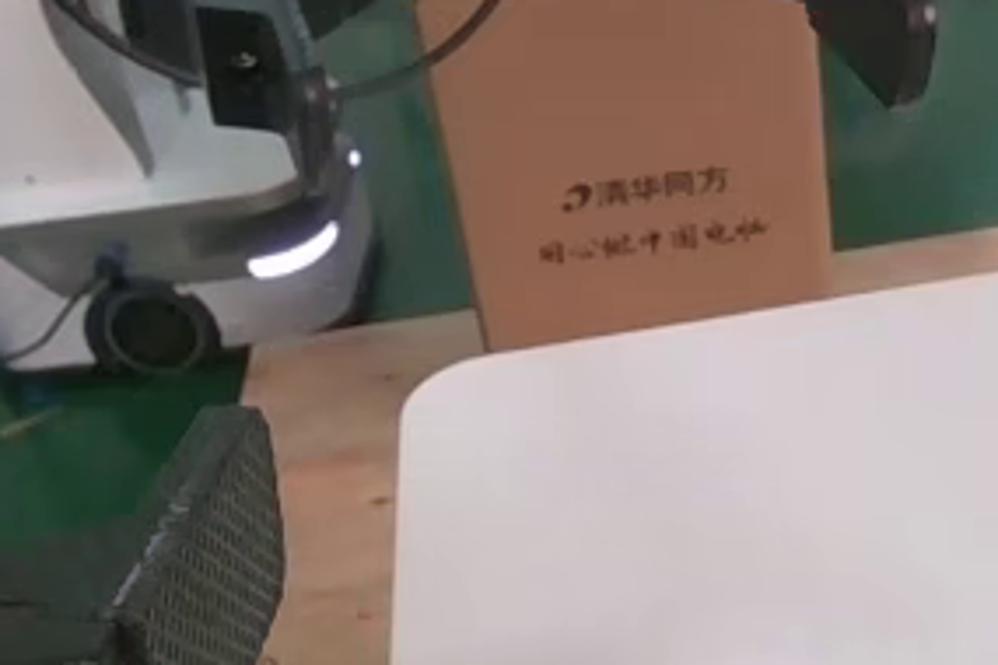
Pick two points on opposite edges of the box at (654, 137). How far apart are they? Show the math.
Physical span: about 36.3 cm
Edge pixels: (449, 171), (822, 110)
Apparent span = sqrt((822 - 449)^2 + (171 - 110)^2) = 378 px
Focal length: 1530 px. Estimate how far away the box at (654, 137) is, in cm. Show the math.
Depth = focal length * physical span / apparent span = 1530 * 36.3 / 378 = 146.9 cm
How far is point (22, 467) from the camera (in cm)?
214.2
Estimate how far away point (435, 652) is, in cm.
61.9
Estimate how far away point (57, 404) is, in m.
2.261
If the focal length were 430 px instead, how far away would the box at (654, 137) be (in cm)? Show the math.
Depth = focal length * physical span / apparent span = 430 * 36.3 / 378 = 41.3 cm
